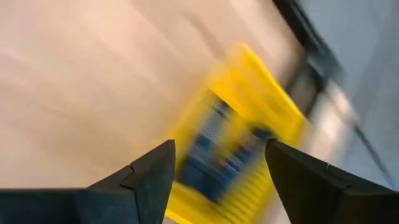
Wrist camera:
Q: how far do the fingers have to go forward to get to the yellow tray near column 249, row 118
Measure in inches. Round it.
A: Measured along the approach axis, the fingertips are short of the yellow tray near column 249, row 118 by 4 inches.
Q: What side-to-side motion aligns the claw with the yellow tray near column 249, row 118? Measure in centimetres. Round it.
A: For the fingers to line up with the yellow tray near column 249, row 118, the hand should shift 4 centimetres to the right.
